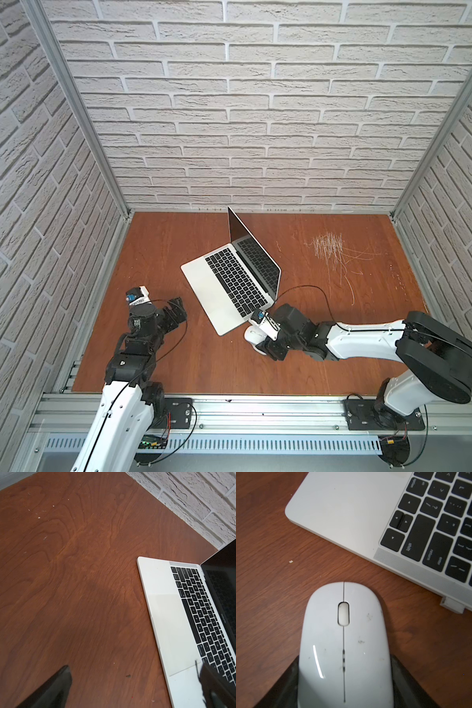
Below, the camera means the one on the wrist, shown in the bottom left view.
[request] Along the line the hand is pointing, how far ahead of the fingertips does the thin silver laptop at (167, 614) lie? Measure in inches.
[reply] 5.8 in
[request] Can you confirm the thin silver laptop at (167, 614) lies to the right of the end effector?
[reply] yes
